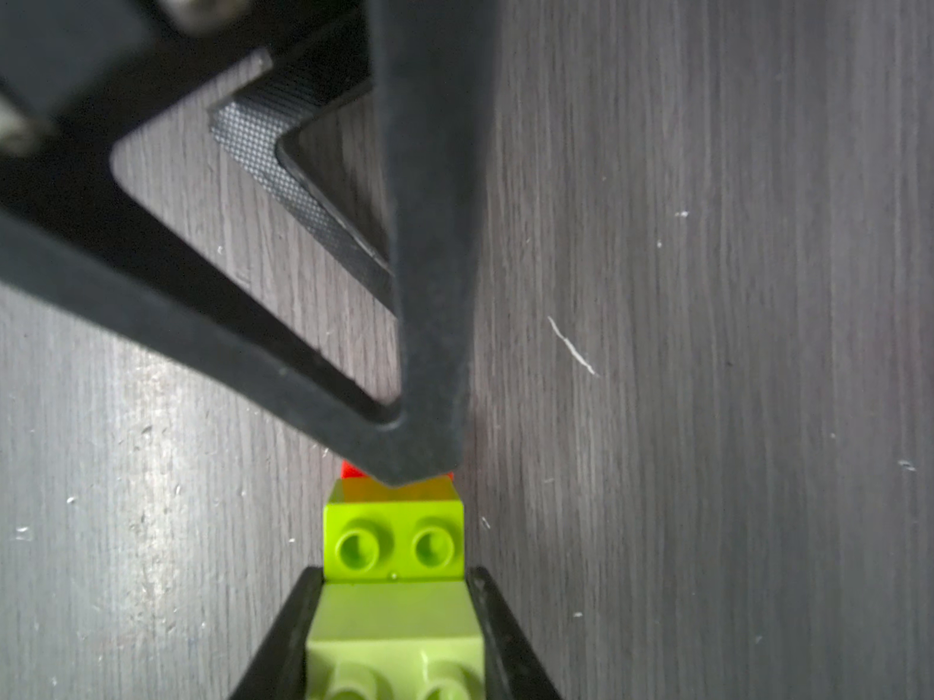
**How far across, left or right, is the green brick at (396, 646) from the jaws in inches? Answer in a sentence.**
It comes to 0.1 inches to the left.

